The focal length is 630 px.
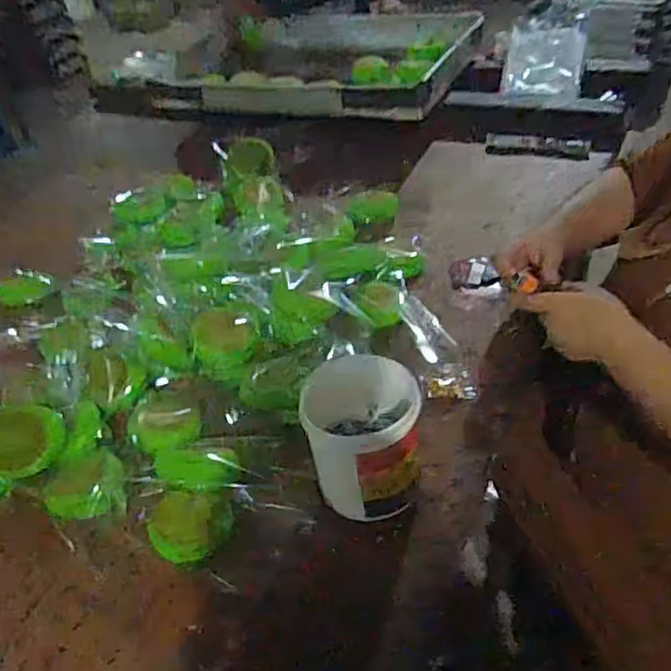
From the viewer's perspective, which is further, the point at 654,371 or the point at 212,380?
the point at 212,380

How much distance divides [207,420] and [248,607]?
223 millimetres

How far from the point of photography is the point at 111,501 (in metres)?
0.625

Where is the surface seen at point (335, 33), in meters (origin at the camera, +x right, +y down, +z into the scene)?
(-0.001, -0.685, 1.566)

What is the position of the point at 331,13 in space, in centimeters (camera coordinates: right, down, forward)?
(-0.9, -73.3, 157.6)

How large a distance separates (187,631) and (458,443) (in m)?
0.333

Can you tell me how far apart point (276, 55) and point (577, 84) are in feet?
2.361

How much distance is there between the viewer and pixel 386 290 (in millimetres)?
833

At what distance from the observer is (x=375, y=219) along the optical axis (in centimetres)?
98.3

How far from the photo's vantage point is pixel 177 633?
0.529 m

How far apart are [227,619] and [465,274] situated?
1.824ft

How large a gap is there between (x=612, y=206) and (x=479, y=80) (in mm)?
566

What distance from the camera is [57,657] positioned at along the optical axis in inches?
20.59

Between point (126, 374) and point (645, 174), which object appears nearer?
point (126, 374)

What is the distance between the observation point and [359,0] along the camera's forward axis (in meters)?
1.584

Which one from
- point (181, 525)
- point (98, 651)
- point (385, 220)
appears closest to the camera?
point (98, 651)

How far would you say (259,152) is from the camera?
1.124 meters

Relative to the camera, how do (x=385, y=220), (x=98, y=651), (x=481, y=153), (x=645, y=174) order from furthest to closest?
(x=481, y=153) → (x=385, y=220) → (x=645, y=174) → (x=98, y=651)

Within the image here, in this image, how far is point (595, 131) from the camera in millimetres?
1080

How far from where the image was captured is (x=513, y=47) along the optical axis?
1.253 m

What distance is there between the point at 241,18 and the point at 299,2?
14.0cm

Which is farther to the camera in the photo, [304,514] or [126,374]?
[126,374]

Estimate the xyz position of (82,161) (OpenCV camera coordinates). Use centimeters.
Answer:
(-51.7, -34.7, 135.5)
